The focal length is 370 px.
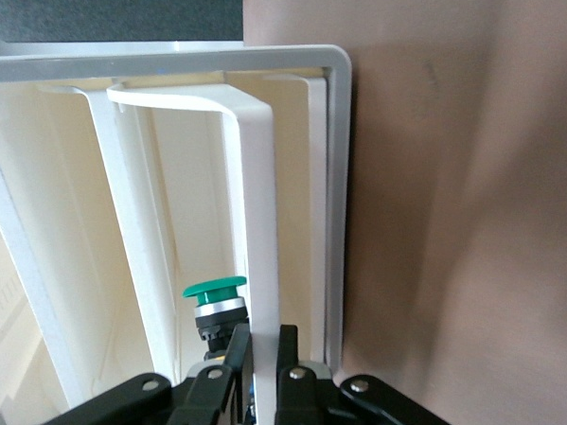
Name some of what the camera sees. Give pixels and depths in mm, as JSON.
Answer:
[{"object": "button", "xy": [214, 307], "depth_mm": 200}]

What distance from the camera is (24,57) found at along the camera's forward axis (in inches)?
7.61

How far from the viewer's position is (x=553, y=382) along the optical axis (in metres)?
0.124

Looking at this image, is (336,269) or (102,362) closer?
(336,269)

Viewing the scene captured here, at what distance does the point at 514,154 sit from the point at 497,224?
0.092ft

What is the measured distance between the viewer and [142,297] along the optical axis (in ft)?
0.862

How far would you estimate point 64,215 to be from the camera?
30.4cm

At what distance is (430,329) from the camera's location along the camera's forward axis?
19.3cm

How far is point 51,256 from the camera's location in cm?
26.2

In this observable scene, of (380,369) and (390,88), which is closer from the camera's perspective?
(390,88)

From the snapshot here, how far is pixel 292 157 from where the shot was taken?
0.996ft

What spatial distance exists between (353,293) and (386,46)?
181 mm

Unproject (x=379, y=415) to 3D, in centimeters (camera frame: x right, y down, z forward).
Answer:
(2.6, 5.5, 9.7)

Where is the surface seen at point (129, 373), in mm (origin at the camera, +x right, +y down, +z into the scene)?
(-155, 161, 364)

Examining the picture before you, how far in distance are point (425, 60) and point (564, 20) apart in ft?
0.225

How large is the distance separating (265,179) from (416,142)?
0.316 feet

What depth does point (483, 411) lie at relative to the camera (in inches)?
6.28

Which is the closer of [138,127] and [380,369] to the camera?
[380,369]
